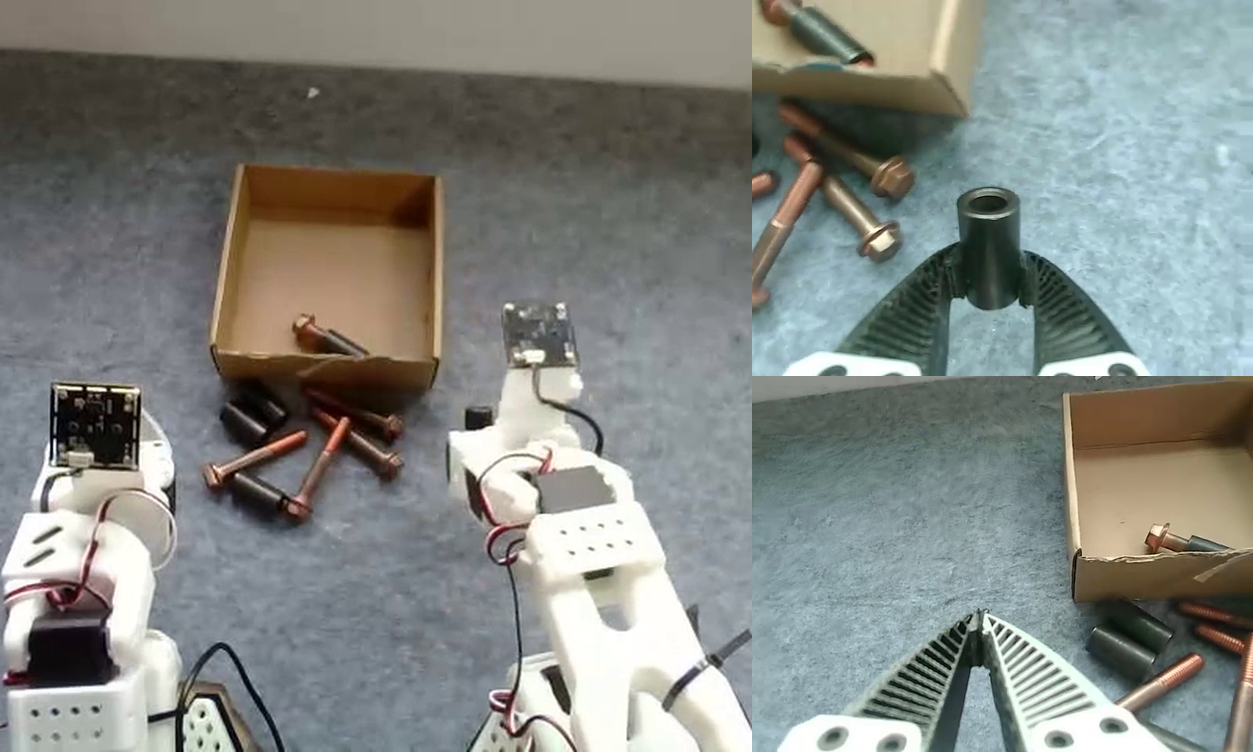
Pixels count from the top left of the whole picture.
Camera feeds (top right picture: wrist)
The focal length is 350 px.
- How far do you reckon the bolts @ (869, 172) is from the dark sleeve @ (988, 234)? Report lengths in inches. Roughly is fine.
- 3 in
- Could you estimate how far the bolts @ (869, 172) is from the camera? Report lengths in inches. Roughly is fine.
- 6 in
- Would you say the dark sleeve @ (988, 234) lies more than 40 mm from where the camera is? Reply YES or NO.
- YES
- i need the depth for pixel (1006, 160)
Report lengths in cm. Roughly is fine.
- 16 cm
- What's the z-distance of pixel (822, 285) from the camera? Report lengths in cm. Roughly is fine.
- 16 cm
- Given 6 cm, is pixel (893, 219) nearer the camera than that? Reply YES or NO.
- NO
